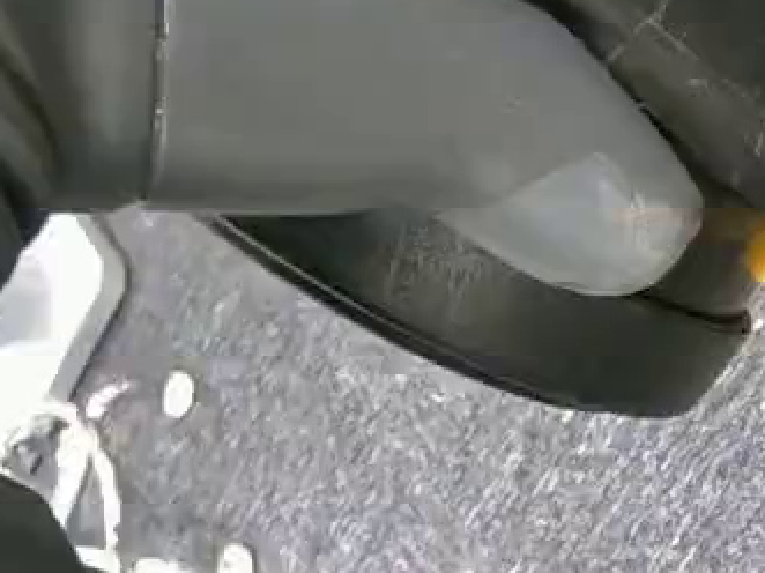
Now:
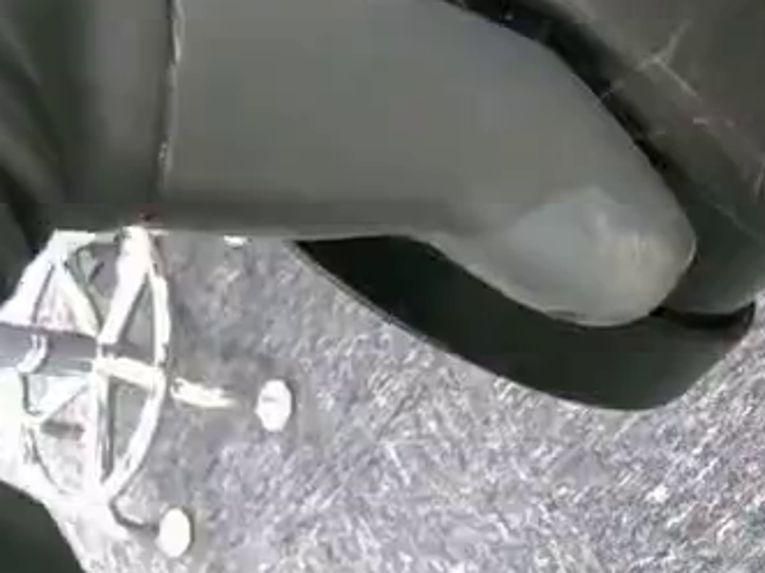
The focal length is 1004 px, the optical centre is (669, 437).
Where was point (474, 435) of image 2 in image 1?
[430, 570]
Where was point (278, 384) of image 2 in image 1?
[214, 553]
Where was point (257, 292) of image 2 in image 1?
[185, 462]
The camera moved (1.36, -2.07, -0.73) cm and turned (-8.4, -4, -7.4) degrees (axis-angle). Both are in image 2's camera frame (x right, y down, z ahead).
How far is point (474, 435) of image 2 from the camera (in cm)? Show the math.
Same point in image 1: (430, 570)
Lens distortion: small
Corrected for the turn = (430, 570) rotated by (8.4, 4, 7.4) degrees = (499, 395)
Disparity in y = 395 - 435 = -40 px
Pixels from centre = 395 - 437 = -42 px
Depth = (focal length * move down - pixels from centre * move ahead) / disparity = (1004 * (-2.07) - (-42) * (-0.73)) / (-40) = (-2078.28 - 30.66) / (-40) = -2108.94 / (-40) = 52.7 cm
